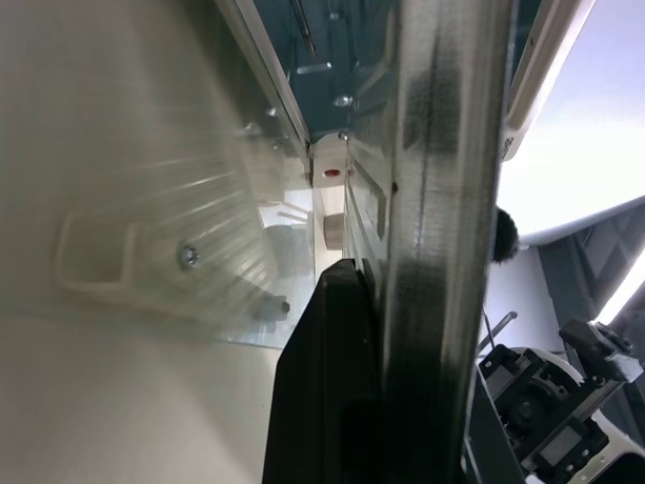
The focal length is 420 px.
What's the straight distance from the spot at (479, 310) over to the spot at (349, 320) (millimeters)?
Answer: 21 millimeters
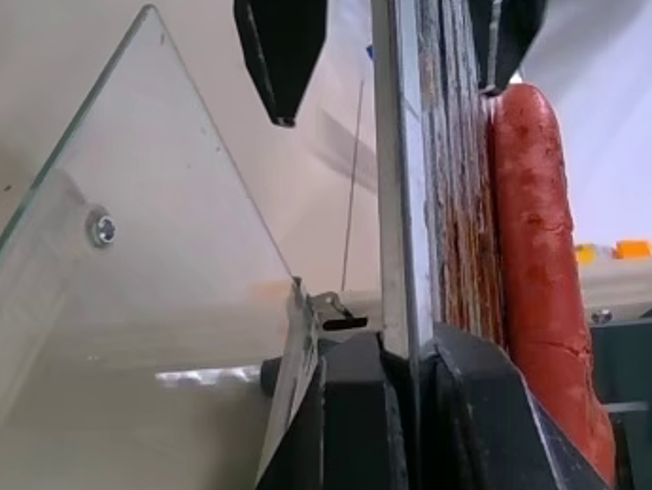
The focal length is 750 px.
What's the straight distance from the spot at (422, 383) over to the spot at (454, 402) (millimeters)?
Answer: 8 millimeters
